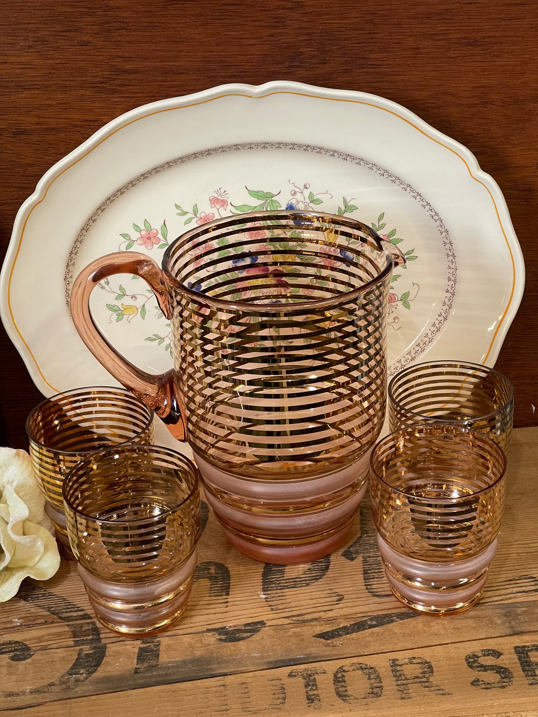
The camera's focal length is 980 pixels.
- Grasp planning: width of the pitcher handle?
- Maybe 59 mm.
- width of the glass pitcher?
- Maybe 233 mm.
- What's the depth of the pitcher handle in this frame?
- About 659 mm.
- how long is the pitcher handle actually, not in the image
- Best guess, 132 mm.
